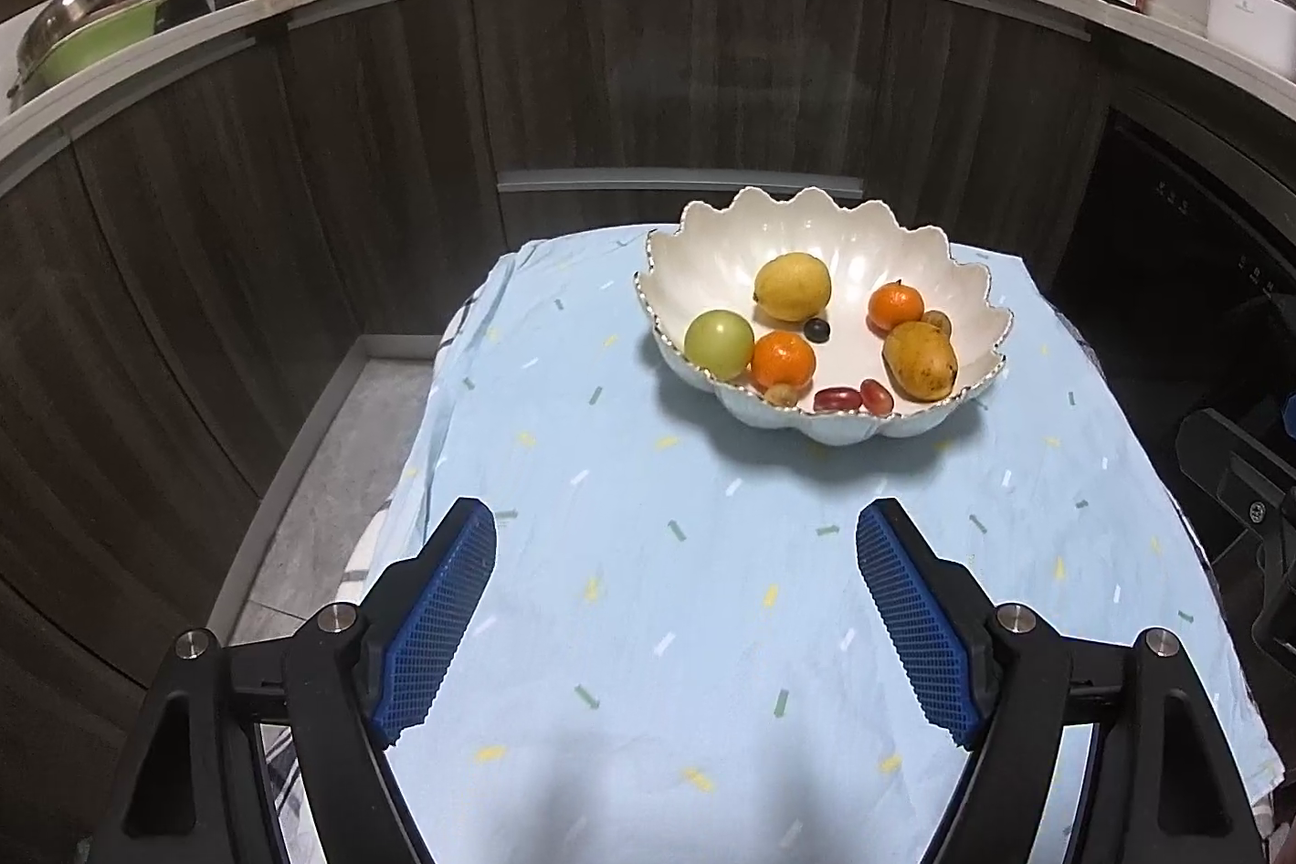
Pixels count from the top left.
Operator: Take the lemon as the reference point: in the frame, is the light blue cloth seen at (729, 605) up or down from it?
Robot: Down.
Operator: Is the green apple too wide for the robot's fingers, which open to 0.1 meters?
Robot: No.
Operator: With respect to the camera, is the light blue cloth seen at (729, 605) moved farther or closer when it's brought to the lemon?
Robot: Farther.
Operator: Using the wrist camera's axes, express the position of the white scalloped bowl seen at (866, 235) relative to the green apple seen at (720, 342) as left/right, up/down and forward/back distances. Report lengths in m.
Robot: 0.145 meters right / 0.102 meters up / 0.123 meters forward.
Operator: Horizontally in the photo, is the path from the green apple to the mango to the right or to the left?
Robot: Right.
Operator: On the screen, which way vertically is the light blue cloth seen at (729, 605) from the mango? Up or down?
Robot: Down.
